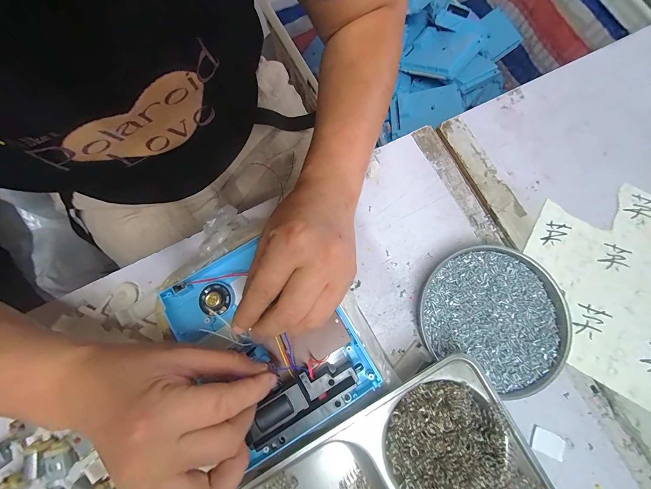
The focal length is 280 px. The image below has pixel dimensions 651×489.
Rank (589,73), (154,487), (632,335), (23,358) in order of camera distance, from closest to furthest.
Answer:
(154,487)
(23,358)
(632,335)
(589,73)

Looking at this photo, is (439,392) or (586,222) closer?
(439,392)

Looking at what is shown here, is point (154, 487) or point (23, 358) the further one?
point (23, 358)

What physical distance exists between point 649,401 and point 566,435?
0.279 feet

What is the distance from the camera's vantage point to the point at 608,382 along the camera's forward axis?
0.271 metres

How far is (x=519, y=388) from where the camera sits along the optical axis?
0.846 ft

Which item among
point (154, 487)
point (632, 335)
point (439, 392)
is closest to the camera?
point (154, 487)

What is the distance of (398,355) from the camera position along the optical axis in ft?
0.925

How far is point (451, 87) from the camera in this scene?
669 millimetres

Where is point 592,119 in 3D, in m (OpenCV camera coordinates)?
(0.306, -0.143, 0.325)

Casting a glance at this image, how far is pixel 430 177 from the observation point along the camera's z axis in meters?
0.321

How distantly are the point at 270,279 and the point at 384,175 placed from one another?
196 millimetres

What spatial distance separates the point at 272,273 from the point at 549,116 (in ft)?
1.215

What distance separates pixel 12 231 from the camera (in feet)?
1.986

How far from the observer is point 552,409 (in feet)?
0.898

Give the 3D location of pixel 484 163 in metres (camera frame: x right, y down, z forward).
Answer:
(0.177, -0.090, 0.315)

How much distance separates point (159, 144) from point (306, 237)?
0.532 ft

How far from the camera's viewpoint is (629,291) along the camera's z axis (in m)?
0.287

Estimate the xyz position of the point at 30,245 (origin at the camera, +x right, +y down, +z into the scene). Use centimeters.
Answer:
(-63.2, 0.3, 60.8)

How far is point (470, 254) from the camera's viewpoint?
288mm

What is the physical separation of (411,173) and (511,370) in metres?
0.219

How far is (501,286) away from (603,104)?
25.5cm

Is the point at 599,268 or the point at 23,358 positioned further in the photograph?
the point at 599,268
